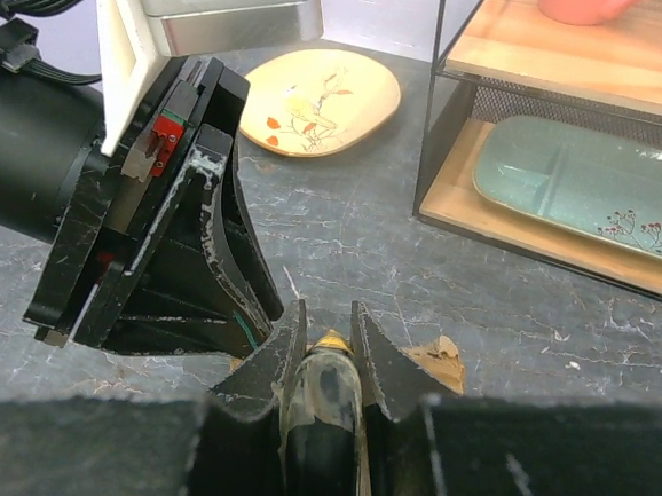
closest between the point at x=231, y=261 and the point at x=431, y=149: point at x=231, y=261
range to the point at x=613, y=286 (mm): 379
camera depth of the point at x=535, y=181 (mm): 417
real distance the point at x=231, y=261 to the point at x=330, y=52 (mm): 501
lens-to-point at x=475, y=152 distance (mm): 468
